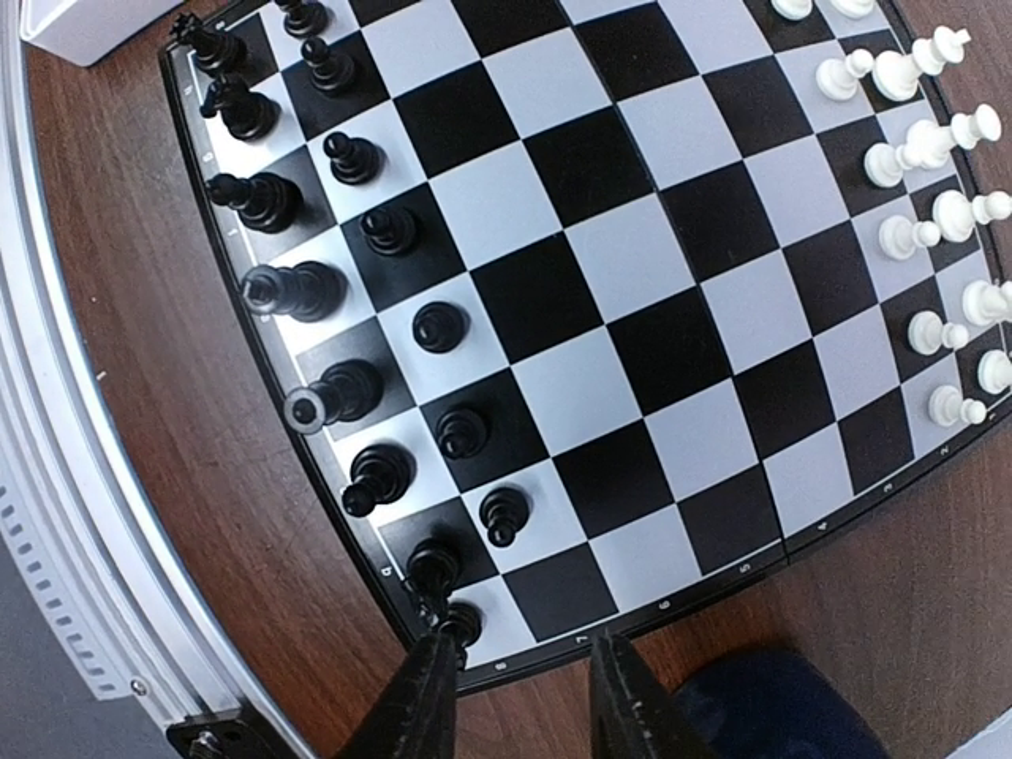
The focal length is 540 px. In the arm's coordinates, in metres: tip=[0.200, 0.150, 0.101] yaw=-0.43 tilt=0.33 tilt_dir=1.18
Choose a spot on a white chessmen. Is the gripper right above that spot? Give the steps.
White chessmen: at (838, 78)
Where the gripper would land: (524, 530)
Error right in the picture ≈ 0.112 m
Error up in the picture ≈ 0.150 m
Picture right, in the arm's axes = (cos(yaw), sin(yaw)) = (cos(-0.43), sin(-0.43)) = (0.909, -0.417)
Picture up, in the arm's axes = (-sin(yaw), cos(yaw)) = (0.417, 0.909)
Move = error right × picture right + error up × picture up = 0.112 × (0.909, -0.417) + 0.150 × (0.417, 0.909) = (0.164, 0.090) m
New position = tip + move = (0.200, 0.150) + (0.164, 0.090) = (0.364, 0.240) m
Length of the move = √(0.164² + 0.090²) = 0.187 m
Lined up (within 0.02 m)? 0.187 ≥ 0.02, so no
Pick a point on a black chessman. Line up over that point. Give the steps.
Black chessman: at (264, 198)
Where the gripper would land: (524, 530)
Error right in the picture ≈ -0.078 m
Error up in the picture ≈ 0.106 m
Picture right, in the arm's axes = (cos(yaw), sin(yaw)) = (cos(-0.43), sin(-0.43)) = (0.909, -0.417)
Picture up, in the arm's axes = (-sin(yaw), cos(yaw)) = (0.417, 0.909)
Move = error right × picture right + error up × picture up = -0.078 × (0.909, -0.417) + 0.106 × (0.417, 0.909) = (-0.027, 0.129) m
New position = tip + move = (0.200, 0.150) + (-0.027, 0.129) = (0.173, 0.279) m
Length of the move = √((-0.027)² + 0.129²) = 0.132 m
Lined up to begin with (within 0.02 m)? 0.132 ≥ 0.02, so no
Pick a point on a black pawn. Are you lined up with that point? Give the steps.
Black pawn: at (356, 158)
Where the gripper would land: (524, 530)
Error right in the picture ≈ -0.048 m
Error up in the picture ≈ 0.115 m
Picture right, in the arm's axes = (cos(yaw), sin(yaw)) = (cos(-0.43), sin(-0.43)) = (0.909, -0.417)
Picture up, in the arm's axes = (-sin(yaw), cos(yaw)) = (0.417, 0.909)
Move = error right × picture right + error up × picture up = -0.048 × (0.909, -0.417) + 0.115 × (0.417, 0.909) = (0.004, 0.125) m
New position = tip + move = (0.200, 0.150) + (0.004, 0.125) = (0.204, 0.275) m
Length of the move = √(0.004² + 0.125²) = 0.125 m
Lined up (within 0.02 m)? 0.125 ≥ 0.02, so no
